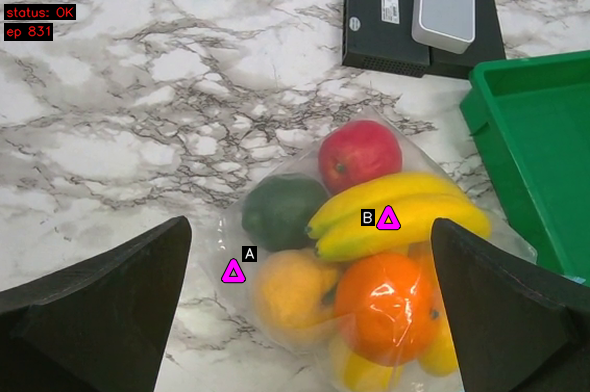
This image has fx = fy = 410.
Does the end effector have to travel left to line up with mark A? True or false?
True.
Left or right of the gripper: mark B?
right
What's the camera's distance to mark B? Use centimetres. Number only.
28.6
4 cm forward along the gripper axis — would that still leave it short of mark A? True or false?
True.
